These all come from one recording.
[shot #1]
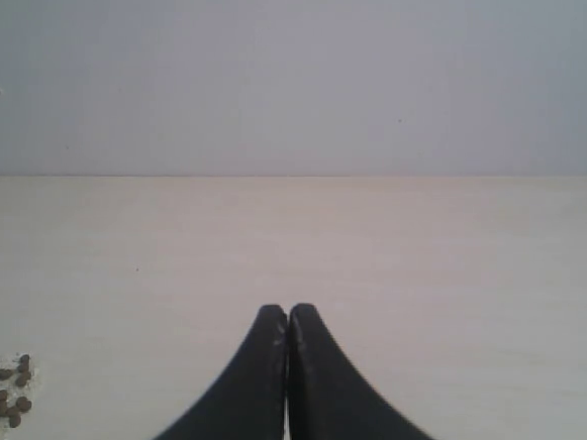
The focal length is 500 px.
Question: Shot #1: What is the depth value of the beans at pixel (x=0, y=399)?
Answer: Maybe 36.1cm.

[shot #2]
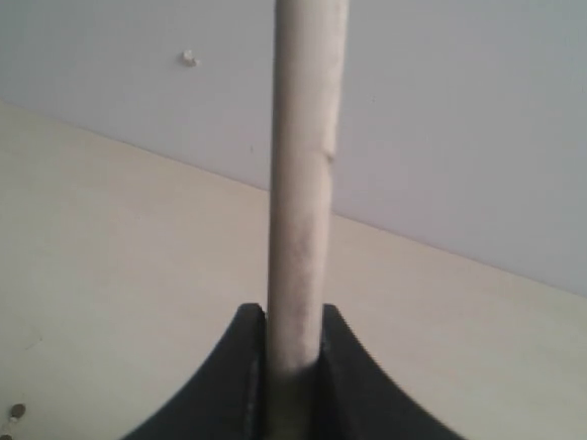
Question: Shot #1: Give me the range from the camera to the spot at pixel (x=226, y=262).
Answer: The spot at pixel (x=226, y=262) sits about 51.4cm away.

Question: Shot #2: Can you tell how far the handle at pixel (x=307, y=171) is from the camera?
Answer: 7.7cm or so.

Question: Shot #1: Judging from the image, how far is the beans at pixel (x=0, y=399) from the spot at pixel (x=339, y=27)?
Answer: roughly 51.0cm

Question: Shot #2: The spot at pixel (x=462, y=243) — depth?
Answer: About 48.7cm from the camera.

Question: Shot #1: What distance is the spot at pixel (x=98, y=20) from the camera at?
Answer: I'd say 61.7cm.

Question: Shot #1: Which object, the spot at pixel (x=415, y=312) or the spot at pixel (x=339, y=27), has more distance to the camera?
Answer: That's the spot at pixel (x=339, y=27).

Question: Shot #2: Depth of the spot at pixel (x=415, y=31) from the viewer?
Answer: Around 41.7cm.

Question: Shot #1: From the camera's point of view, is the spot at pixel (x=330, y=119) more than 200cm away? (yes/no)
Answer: No

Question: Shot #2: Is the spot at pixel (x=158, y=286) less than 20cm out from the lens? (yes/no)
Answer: No

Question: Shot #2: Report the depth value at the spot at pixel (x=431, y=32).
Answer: 41.1cm.

